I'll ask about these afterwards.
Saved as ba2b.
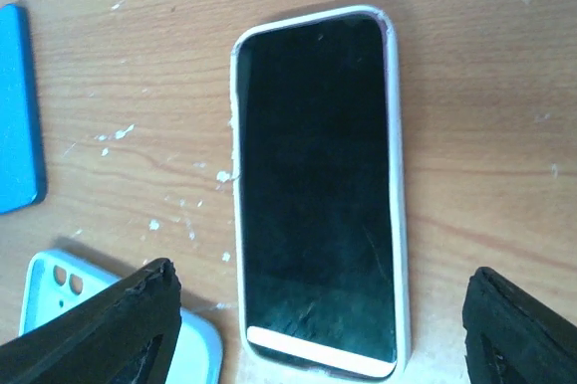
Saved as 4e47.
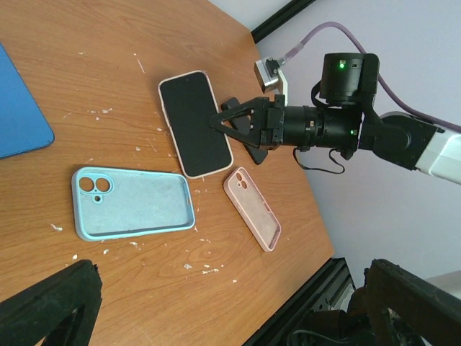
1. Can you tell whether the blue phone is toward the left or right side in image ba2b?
Left.
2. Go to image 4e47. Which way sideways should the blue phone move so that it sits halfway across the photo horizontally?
Right.
